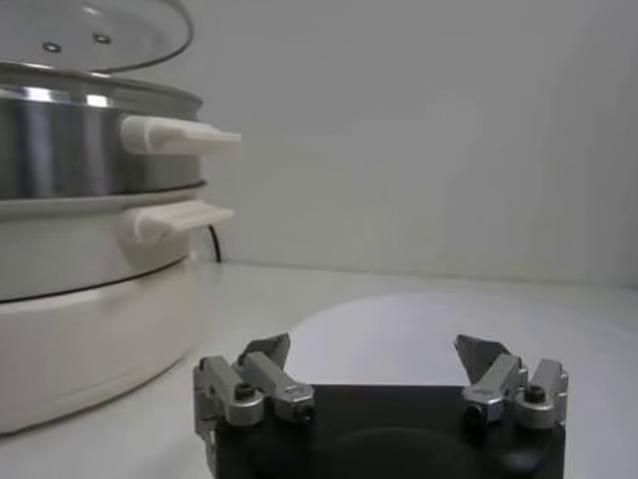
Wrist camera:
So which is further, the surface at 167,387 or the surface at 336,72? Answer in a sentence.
Of the surface at 167,387 and the surface at 336,72, the one sitting further away is the surface at 336,72.
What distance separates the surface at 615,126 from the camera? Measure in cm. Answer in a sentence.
The distance between the camera and the surface at 615,126 comes out to 56.3 cm.
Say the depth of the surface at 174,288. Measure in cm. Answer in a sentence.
Along the camera's viewing axis, the surface at 174,288 is 35.7 cm out.
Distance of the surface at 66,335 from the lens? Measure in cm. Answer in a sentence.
From the lens, the surface at 66,335 is about 28.7 cm away.
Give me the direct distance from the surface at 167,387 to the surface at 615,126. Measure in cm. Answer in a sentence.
Going straight from the surface at 167,387 to the surface at 615,126 covers 61.7 cm.
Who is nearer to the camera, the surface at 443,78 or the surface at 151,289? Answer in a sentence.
Looking at the surface at 443,78 and the surface at 151,289, what sits nearer the lens is the surface at 151,289.
